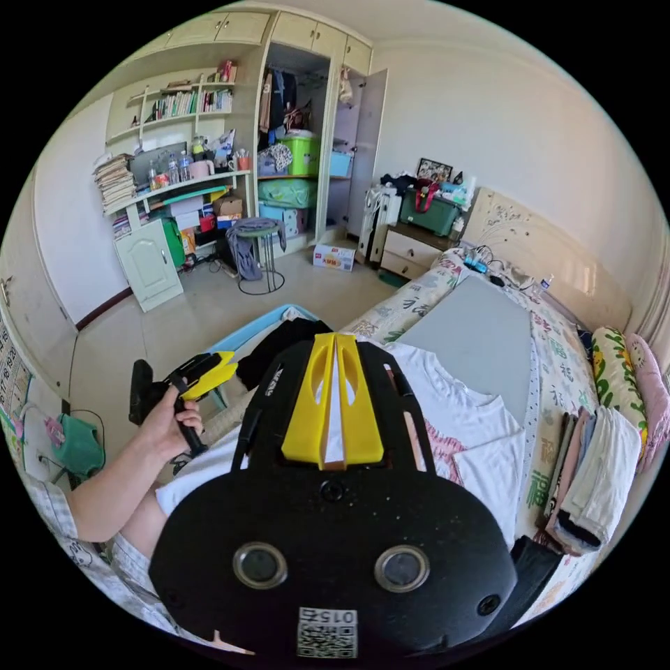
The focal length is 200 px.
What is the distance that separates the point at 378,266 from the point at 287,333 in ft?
7.130

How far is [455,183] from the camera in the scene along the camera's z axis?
192.4 cm

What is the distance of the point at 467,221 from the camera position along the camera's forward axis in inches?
85.31

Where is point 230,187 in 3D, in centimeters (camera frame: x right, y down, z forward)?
(-136.3, -197.2, 185.6)

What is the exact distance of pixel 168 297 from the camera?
2.090 metres

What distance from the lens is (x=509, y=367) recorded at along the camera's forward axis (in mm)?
817

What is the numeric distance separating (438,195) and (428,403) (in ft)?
8.651

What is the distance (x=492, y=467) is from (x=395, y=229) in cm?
263.5

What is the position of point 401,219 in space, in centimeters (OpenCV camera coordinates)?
(91.1, -178.3, 248.1)

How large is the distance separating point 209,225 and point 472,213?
12.453ft

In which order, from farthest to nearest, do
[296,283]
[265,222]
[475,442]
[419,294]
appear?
[296,283]
[265,222]
[419,294]
[475,442]

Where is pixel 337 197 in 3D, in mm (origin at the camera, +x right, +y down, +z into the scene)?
(-18, -2798, 3266)

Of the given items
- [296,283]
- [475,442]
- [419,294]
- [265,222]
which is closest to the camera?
[475,442]

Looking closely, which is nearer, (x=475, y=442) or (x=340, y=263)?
(x=475, y=442)

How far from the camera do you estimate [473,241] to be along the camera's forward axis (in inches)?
87.77

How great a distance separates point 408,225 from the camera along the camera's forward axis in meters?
2.461

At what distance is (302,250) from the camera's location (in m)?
3.235

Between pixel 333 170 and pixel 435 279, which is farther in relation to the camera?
pixel 333 170

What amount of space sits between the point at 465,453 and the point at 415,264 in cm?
233.7

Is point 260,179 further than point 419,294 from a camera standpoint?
Yes

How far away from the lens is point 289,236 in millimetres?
3028

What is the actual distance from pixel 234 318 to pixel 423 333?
1.871 metres

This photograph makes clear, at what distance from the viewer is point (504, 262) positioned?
187.2 cm
